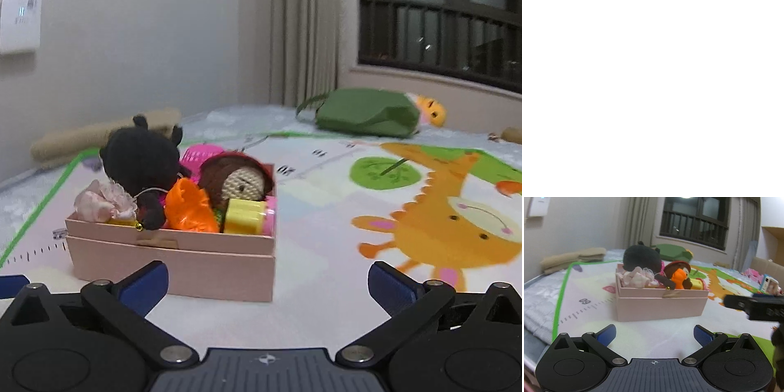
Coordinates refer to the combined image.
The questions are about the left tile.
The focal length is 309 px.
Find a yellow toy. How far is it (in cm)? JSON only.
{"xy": [244, 216], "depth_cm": 25.2}
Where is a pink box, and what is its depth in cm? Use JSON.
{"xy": [180, 262], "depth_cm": 24.4}
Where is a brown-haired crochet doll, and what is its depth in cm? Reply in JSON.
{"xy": [240, 178], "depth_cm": 28.7}
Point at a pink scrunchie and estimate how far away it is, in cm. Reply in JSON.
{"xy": [104, 203], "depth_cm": 24.0}
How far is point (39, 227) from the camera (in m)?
0.34
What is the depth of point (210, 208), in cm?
27.0
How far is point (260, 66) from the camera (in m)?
2.08
